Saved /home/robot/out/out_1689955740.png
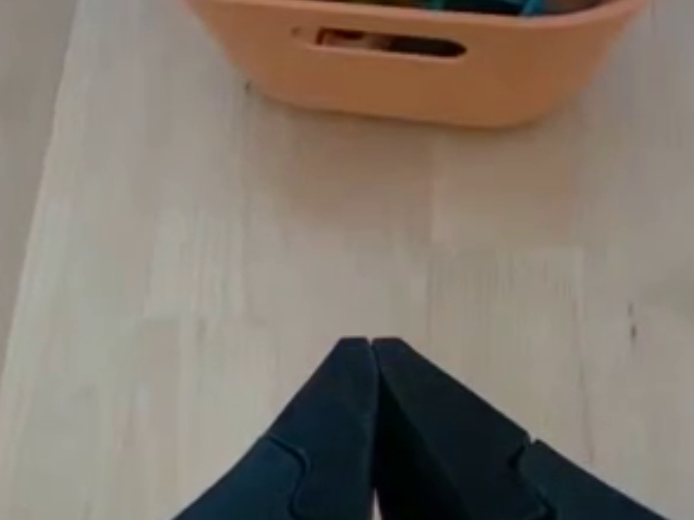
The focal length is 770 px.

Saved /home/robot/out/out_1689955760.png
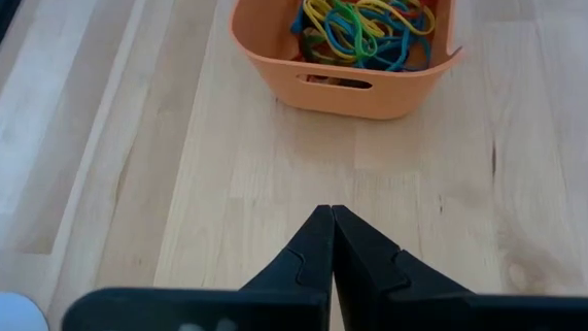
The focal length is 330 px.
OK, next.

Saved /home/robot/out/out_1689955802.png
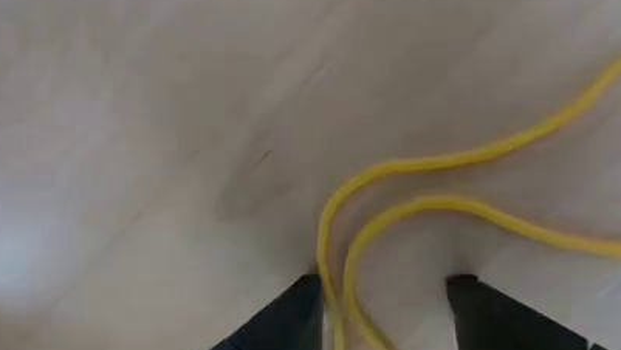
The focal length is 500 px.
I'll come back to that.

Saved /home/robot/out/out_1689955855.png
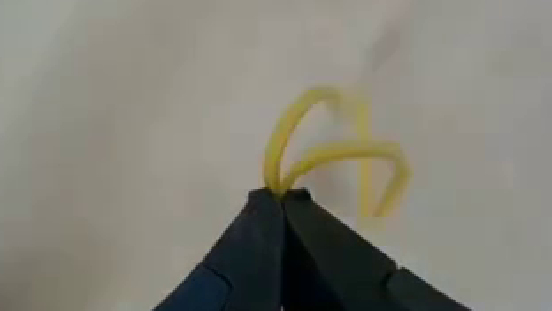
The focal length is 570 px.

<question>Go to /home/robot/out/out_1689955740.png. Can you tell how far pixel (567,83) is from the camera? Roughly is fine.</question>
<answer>223 millimeters</answer>
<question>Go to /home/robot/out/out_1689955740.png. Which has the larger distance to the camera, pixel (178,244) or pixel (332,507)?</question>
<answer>pixel (178,244)</answer>
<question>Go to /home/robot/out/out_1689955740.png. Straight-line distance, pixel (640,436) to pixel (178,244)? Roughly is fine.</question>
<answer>153 millimeters</answer>
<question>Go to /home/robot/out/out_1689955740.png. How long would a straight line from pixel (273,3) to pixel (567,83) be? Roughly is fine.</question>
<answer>88 millimeters</answer>
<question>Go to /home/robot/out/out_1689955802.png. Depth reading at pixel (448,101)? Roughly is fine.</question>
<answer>89 millimeters</answer>
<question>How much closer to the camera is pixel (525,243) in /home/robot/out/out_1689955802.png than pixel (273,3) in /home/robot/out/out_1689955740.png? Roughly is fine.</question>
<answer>98 millimeters</answer>
